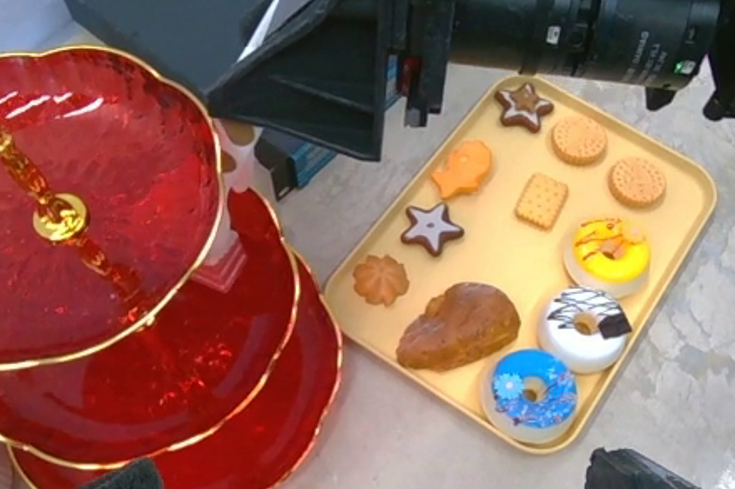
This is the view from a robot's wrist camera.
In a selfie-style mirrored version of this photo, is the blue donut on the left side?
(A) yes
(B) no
A
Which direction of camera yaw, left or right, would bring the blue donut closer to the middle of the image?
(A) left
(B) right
B
